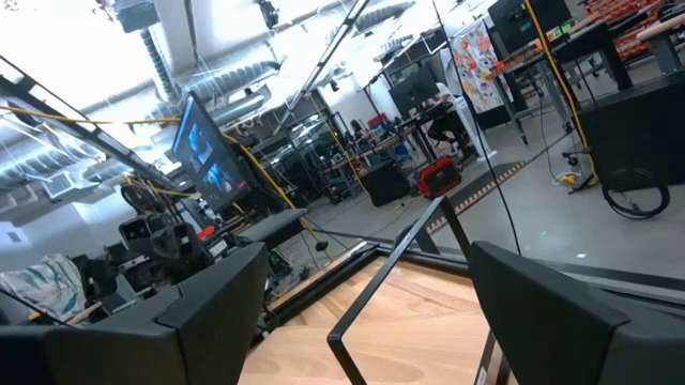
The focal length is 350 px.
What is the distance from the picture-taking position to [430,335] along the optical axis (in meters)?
0.372

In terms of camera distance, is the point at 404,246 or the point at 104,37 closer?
the point at 404,246

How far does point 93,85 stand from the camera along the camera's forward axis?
3.528 metres

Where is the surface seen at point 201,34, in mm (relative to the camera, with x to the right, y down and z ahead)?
(-1460, -1692, 3633)

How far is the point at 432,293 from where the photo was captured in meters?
0.544

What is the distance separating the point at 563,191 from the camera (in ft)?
8.215

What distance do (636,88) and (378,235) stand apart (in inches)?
87.96

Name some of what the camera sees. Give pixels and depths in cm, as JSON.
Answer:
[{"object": "shelf", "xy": [416, 320], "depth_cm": 41.4}]

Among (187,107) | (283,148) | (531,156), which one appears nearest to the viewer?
(187,107)

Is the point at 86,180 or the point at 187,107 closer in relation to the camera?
the point at 187,107

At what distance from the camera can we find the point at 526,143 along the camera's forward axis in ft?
13.174

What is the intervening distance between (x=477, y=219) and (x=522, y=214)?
1.234 feet

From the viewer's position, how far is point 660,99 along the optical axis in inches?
66.31

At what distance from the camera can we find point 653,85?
1771mm

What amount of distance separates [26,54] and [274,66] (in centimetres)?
263.2

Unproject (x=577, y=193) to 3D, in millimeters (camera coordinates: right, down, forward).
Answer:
(1652, -11, 2384)

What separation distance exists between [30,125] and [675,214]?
16.607ft

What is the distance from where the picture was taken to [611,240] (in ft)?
5.682
